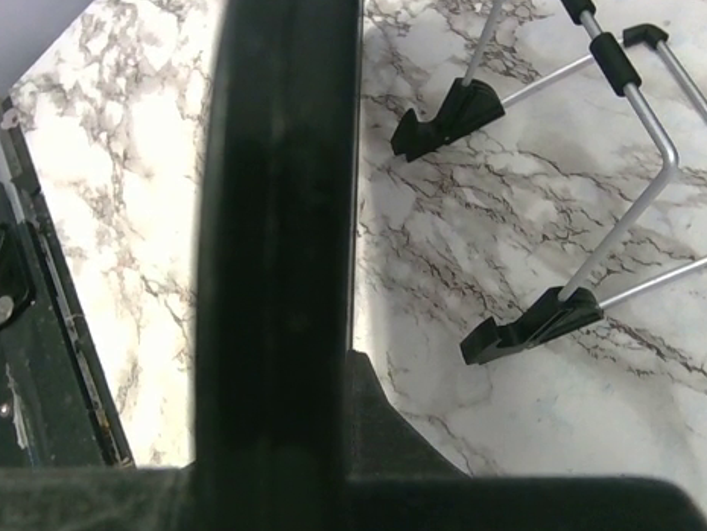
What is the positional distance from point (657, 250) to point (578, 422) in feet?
0.324

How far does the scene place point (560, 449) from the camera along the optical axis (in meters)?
0.294

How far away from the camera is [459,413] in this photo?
32.5cm

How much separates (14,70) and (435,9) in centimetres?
60.9

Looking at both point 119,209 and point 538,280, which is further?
point 119,209

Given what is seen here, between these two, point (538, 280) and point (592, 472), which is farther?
point (538, 280)

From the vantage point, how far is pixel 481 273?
352 mm

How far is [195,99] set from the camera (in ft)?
1.819

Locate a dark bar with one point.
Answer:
(283,178)

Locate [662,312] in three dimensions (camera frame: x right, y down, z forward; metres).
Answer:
(0.155, 0.024, 0.296)

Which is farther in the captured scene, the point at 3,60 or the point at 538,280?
the point at 3,60

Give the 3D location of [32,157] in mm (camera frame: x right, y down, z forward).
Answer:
(-353, -118, 661)

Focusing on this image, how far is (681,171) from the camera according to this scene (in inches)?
12.53

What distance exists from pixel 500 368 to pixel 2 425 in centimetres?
42.9

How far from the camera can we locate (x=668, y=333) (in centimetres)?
29.0

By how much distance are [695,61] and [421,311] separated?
21.1cm

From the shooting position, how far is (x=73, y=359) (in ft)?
1.638

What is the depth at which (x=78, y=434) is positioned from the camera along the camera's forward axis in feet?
1.510
